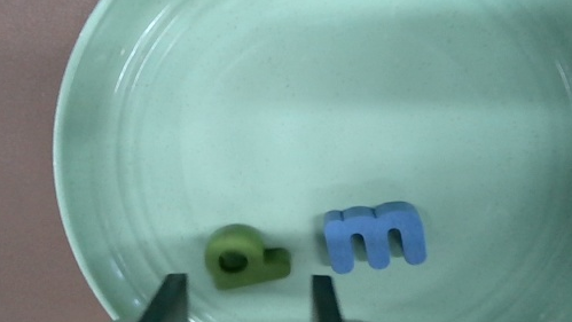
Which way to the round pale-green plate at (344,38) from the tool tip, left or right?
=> My answer: right.
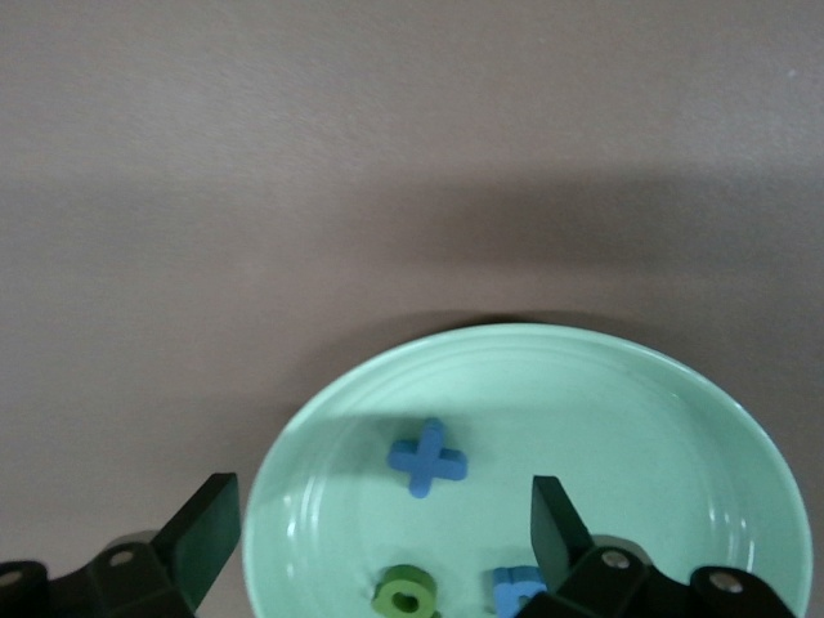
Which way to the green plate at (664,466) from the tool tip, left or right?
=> My answer: right.
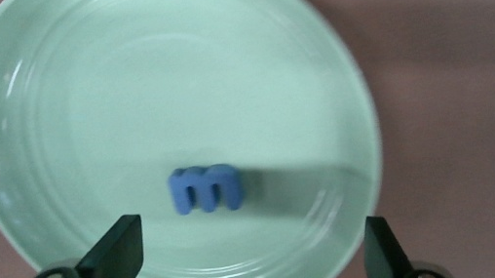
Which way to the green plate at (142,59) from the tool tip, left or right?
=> My answer: left.
